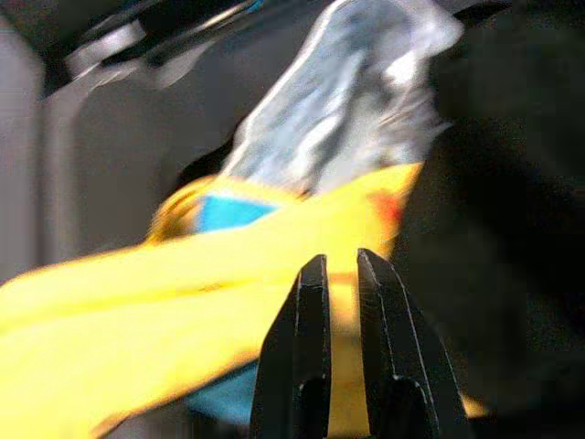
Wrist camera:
Could you estimate how far the yellow garment at (184, 301) is from the camera?
Answer: ~11.3 centimetres.
Does the surface at (286, 35) lie beyond 40 centimetres of the camera?
Answer: No.
